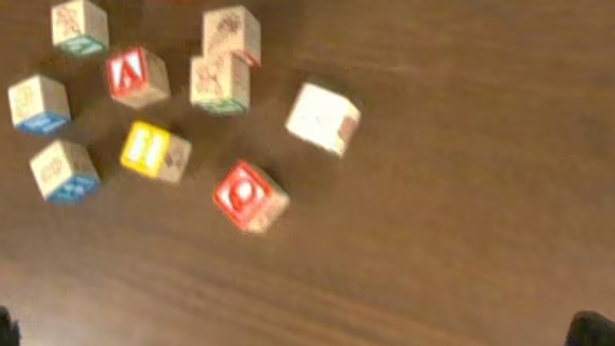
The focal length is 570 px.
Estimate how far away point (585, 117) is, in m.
0.317
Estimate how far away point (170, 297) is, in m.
0.379
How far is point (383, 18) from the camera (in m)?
0.370
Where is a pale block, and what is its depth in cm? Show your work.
Location: (39, 103)
Edges: (34, 77), (44, 134)
Span in the image = √((44 - 34)² + (134 - 77)²) = 58 px
Real span ≈ 4.4 cm
Depth = focal length × real span / span in the image = 570 × 4.4 / 58 = 43.2 cm
